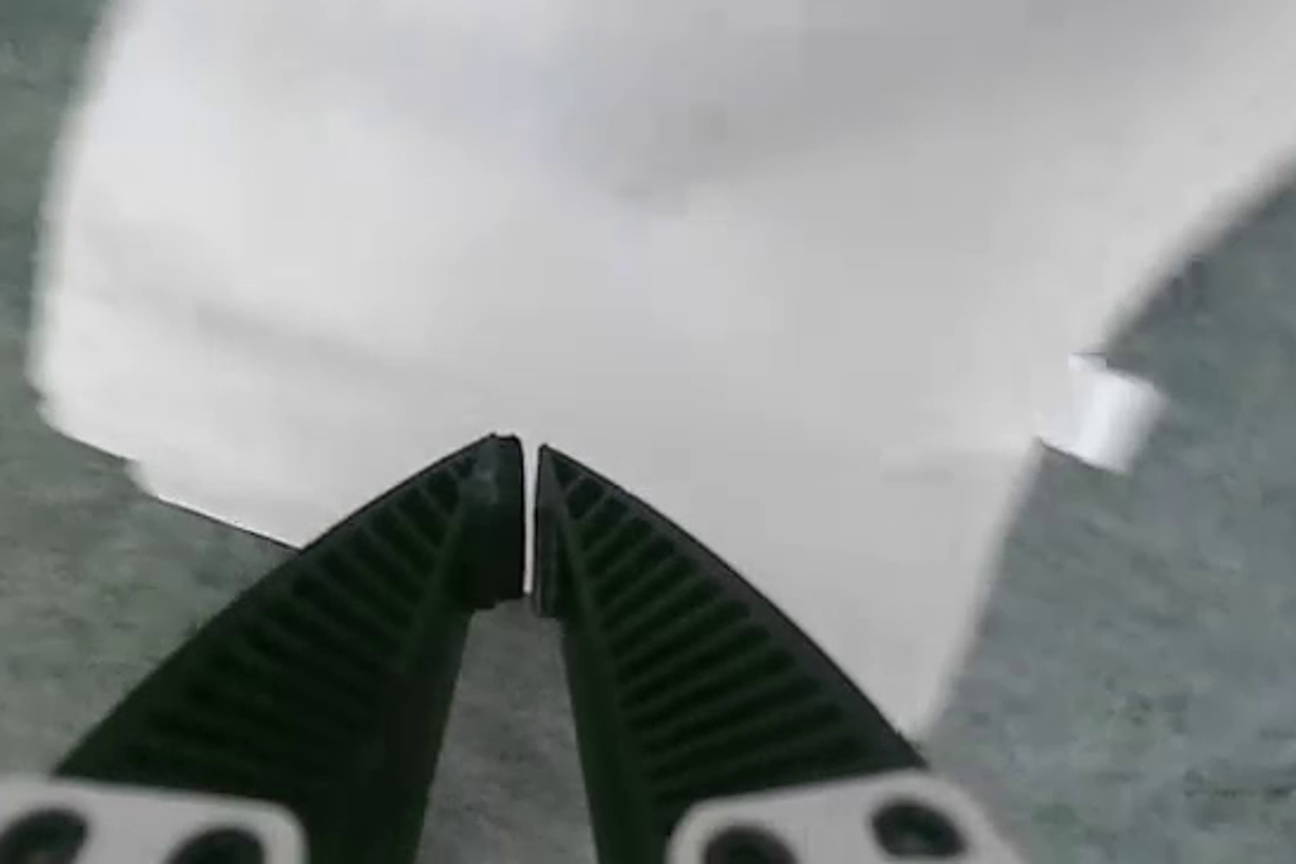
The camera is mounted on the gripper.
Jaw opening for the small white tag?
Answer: 1.6 centimeters
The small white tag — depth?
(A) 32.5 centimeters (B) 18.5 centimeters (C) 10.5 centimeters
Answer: (B)
